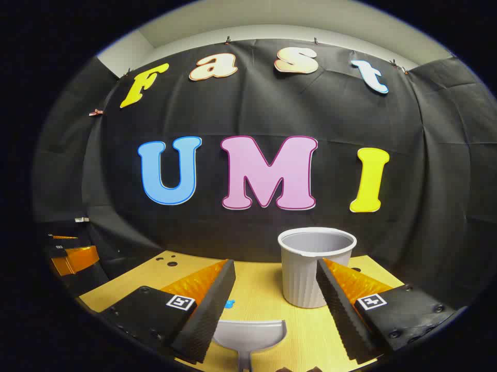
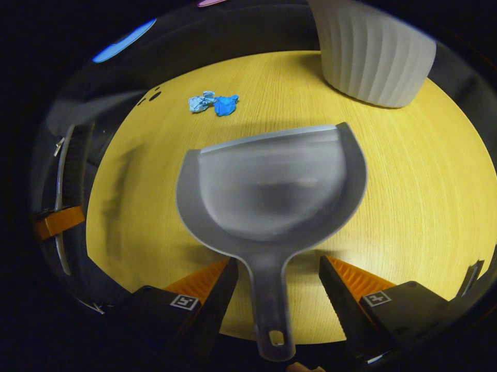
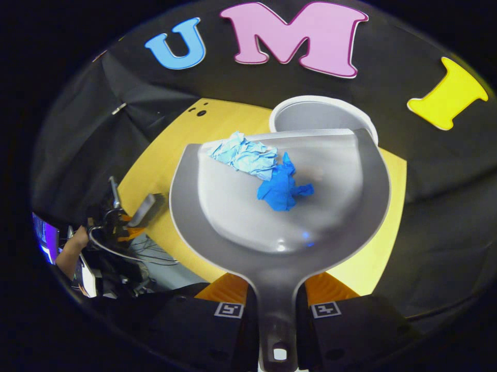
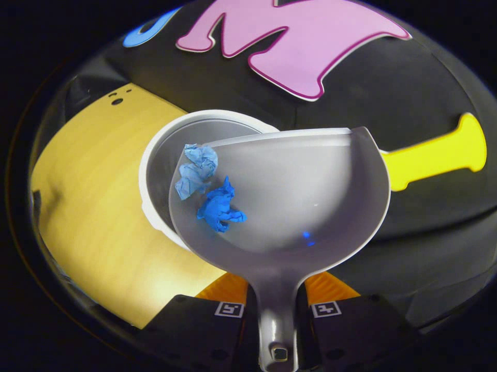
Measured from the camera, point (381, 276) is 10 inches away.
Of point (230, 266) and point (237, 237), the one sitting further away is point (237, 237).
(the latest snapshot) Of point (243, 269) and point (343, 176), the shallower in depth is point (243, 269).
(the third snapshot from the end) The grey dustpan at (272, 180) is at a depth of 7 inches.
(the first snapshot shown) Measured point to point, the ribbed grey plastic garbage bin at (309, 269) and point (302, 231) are 8 inches apart.
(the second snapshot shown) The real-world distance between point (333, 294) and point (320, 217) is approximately 3 inches.
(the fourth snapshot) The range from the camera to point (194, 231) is 5 inches.
